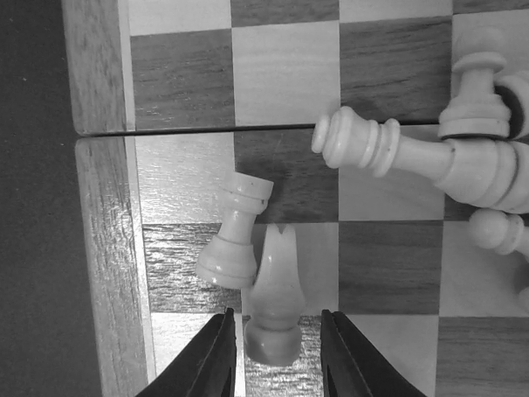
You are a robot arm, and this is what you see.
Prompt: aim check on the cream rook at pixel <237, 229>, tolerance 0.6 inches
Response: No

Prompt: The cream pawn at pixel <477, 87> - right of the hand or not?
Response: Yes

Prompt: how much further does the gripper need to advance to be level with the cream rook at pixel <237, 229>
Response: 0.4 inches

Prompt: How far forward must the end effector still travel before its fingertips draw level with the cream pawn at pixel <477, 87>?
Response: 0.7 inches

